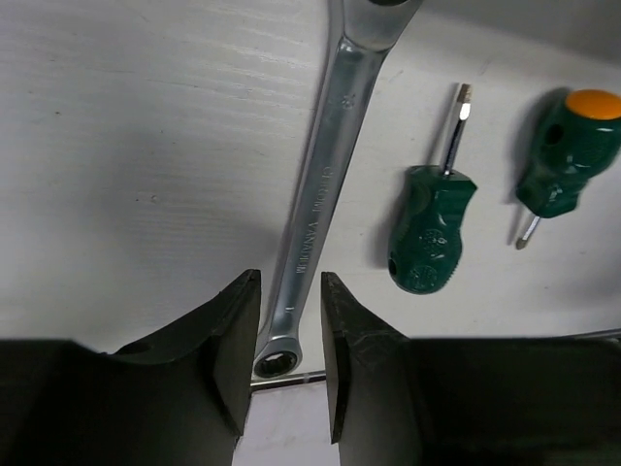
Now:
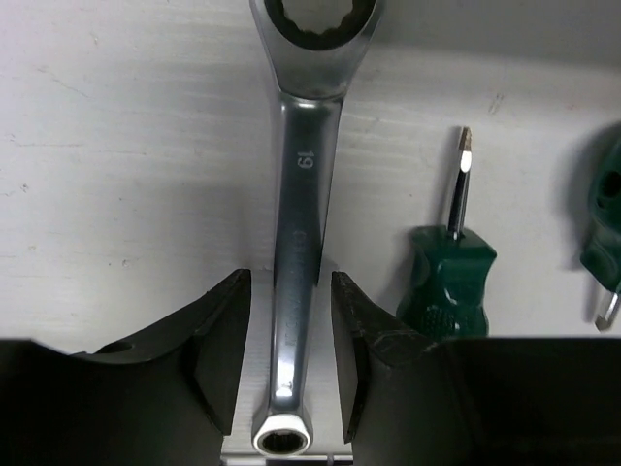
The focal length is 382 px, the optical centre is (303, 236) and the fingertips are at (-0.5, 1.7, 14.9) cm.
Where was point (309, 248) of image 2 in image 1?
[333, 182]
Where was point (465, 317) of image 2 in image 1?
[450, 237]
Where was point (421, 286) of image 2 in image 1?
[419, 213]
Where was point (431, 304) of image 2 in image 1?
[427, 226]
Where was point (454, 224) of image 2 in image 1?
[448, 163]
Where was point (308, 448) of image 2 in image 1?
[296, 367]
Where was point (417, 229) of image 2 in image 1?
[413, 168]
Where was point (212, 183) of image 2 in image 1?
[253, 119]
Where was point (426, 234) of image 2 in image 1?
[422, 171]
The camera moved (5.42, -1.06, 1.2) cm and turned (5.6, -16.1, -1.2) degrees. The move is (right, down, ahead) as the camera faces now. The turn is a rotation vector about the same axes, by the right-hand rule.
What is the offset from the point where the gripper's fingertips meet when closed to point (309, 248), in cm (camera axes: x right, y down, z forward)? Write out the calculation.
Same point in image 1: (333, 182)
Lens distortion: small
With the camera's turn undone = (333, 182) rotated by (-5.6, 16.1, 1.2) degrees = (447, 220)
Parallax in x = 447 - 309 = 138 px
Pixels from centre = 447 - 303 = 144 px
Depth = (focal length * move right - pixels from centre * move ahead) / parallax = (382 * 5.42 - 144 * 1.2) / 138 = (2070.44 - 172.8) / 138 = 1897.64 / 138 = 13.8 cm
Right of the camera = (x - centre x) * depth / focal length = (309 - 303) * 13.8 / 382 = 0.2 cm
Down from the camera = (y - centre y) * depth / focal length = (248 - 236) * 13.8 / 382 = 0.4 cm
Offset = (right, down, depth) - fingertips = (0.2, 0.4, 13.8) - (-0.5, 1.7, 14.9) = (0.7, -1.3, -1.1) cm
Between the fingers? maybe
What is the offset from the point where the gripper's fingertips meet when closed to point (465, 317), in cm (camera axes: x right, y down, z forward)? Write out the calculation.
Same point in image 1: (450, 237)
Lens distortion: small
With the camera's turn undone = (450, 237) rotated by (-5.6, 16.1, 1.2) degrees = (593, 283)
Parallax in x = 593 - 465 = 128 px
Pixels from centre = 593 - 303 = 290 px
Depth = (focal length * move right - pixels from centre * move ahead) / parallax = (382 * 5.42 - 290 * 1.2) / 128 = (2070.44 - 348) / 128 = 1722.44 / 128 = 13.5 cm
Right of the camera = (x - centre x) * depth / focal length = (465 - 303) * 13.5 / 382 = 5.7 cm
Down from the camera = (y - centre y) * depth / focal length = (317 - 236) * 13.5 / 382 = 2.9 cm
Offset = (right, down, depth) - fingertips = (5.7, 2.9, 13.5) - (-0.5, 1.7, 14.9) = (6.2, 1.2, -1.4) cm
Between the fingers? no
